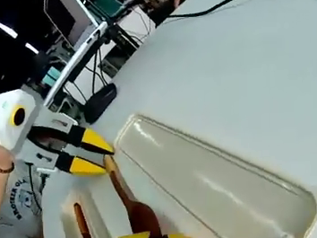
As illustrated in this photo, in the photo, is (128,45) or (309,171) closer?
(309,171)

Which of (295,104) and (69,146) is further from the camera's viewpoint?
(69,146)

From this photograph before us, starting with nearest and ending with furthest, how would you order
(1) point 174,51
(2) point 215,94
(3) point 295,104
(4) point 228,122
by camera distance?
(3) point 295,104 → (4) point 228,122 → (2) point 215,94 → (1) point 174,51

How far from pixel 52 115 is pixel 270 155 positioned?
26.3 cm

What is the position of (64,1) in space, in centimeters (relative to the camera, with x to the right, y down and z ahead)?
(-25.1, -33.2, 39.6)

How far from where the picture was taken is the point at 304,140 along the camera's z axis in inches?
3.74

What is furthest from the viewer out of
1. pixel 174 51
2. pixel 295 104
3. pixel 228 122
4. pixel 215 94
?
pixel 174 51

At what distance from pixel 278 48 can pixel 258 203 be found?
151mm

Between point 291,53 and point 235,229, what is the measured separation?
0.16m

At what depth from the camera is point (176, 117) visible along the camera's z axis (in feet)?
0.66

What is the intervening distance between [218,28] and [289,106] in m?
0.20

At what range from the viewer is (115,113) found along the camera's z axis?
1.062 feet

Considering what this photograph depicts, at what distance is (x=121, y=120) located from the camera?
0.29m

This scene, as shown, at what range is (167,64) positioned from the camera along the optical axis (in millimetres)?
303

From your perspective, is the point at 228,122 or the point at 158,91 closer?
the point at 228,122

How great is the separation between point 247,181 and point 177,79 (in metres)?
0.17

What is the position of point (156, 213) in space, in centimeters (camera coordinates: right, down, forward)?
(-0.2, 7.7, 14.2)

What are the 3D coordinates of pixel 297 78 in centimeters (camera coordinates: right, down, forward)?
(11.3, -3.8, 12.2)

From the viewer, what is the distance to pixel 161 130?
8.03 inches

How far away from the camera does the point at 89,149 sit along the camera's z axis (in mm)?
243

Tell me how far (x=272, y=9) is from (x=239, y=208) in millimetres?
264

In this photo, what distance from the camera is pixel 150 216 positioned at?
0.13m

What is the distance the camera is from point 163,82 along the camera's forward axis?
26.9 centimetres
